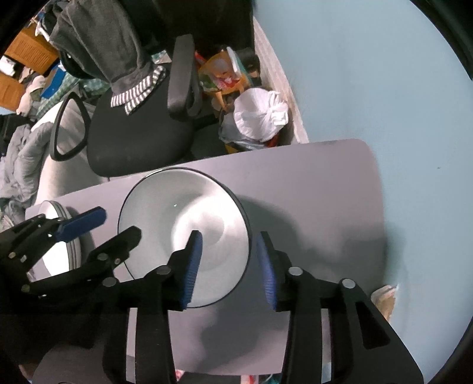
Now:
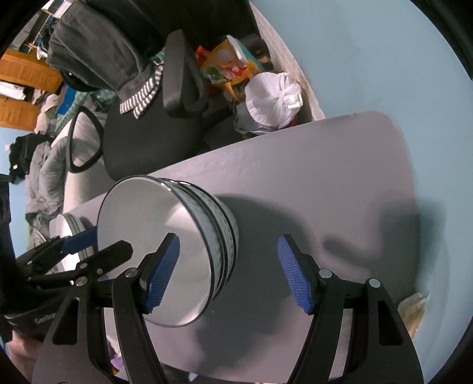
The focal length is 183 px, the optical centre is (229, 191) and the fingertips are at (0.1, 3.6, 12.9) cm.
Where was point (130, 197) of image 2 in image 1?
[157, 188]
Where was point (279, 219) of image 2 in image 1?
[275, 223]
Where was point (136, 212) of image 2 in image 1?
[157, 205]
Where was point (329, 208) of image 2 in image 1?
[314, 216]
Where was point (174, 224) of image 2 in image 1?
[189, 219]
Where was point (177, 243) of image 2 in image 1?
[201, 240]
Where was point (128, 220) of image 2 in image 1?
[147, 210]
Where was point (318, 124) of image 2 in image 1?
[308, 145]
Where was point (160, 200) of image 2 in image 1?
[182, 194]
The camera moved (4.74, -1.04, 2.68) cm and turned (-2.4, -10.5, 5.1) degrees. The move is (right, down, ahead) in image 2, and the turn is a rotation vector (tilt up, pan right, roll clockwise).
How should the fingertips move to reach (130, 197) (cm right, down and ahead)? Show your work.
In image 1: (157, 188)
Lens distortion: too large to triangulate
Depth ≈ 13.7 cm
Right of the camera ≈ -8.2 cm
Down from the camera ≈ 0.5 cm
From the fingertips = (right, down, depth) - fingertips = (-8.2, 0.5, 13.7) - (0.1, 3.6, 12.9) = (-8.3, -3.1, 0.8) cm
Between the fingers? no
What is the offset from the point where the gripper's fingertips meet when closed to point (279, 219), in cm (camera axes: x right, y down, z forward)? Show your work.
In image 1: (275, 223)
Lens distortion: small
Without the rotation = (275, 223) rotated by (2.4, 10.5, -5.1) degrees = (315, 211)
Shift in x = 315 - 279 = 36 px
Pixels from centre = 315 - 229 = 86 px
Depth = (focal length * move right - pixels from centre * move ahead) / shift = (183 * 4.74 - 86 * 2.68) / 36 = (867.42 - 230.48) / 36 = 636.94 / 36 = 17.7 cm
Right of the camera ≈ 5.1 cm
Down from the camera ≈ 2.8 cm
From the fingertips = (right, down, depth) - fingertips = (5.1, 2.8, 17.7) - (0.1, 3.6, 12.9) = (5.0, -0.8, 4.8) cm
Between the fingers? no
